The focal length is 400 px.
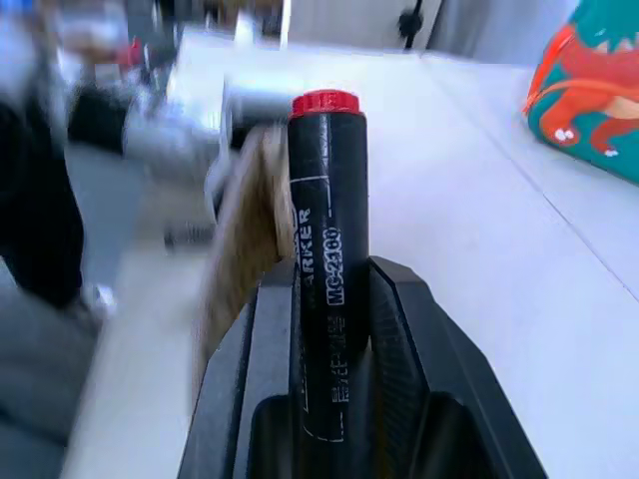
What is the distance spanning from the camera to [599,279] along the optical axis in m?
0.332

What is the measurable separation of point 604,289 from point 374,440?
1.056 ft

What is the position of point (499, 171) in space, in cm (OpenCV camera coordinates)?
(21.7, -7.9, 45.6)

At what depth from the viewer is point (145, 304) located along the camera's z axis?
0.806 feet

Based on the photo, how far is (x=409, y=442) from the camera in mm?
64

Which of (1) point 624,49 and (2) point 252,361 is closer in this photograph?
(2) point 252,361

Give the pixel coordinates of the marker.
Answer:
[327, 259]

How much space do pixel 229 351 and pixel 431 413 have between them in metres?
0.034

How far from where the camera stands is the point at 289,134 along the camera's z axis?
0.095 meters

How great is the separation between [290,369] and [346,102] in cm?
6.2

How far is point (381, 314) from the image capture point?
8.3 cm

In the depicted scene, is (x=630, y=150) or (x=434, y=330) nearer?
(x=434, y=330)

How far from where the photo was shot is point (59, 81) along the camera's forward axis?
28.6 centimetres

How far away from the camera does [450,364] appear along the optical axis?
63mm

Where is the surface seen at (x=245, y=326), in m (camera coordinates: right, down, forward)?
(-0.012, 0.016, 0.070)

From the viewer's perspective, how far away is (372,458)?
96mm

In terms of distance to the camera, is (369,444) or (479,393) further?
(369,444)

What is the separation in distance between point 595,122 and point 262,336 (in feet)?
1.820
